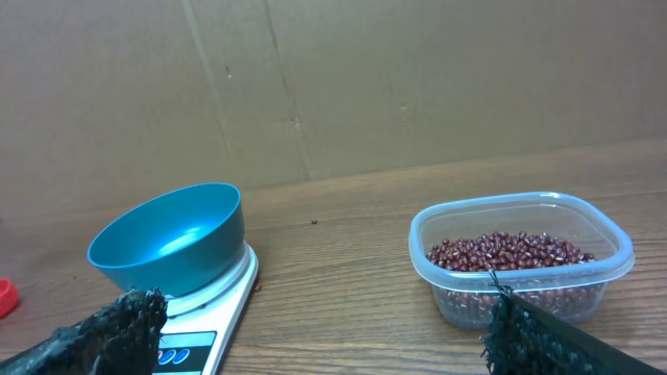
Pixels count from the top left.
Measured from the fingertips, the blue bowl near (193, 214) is 40.7 centimetres away.
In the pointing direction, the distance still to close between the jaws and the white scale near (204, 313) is 18.8 centimetres.
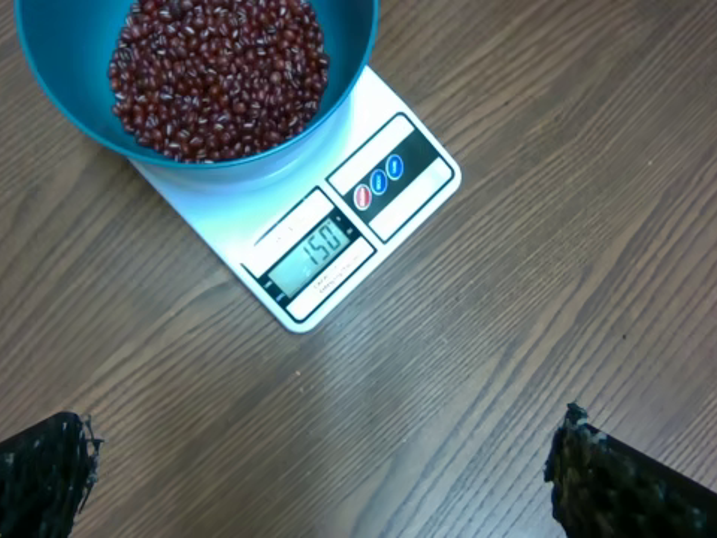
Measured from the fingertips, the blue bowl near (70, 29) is 25.6 centimetres away.
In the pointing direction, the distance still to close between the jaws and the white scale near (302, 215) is 21.2 centimetres.
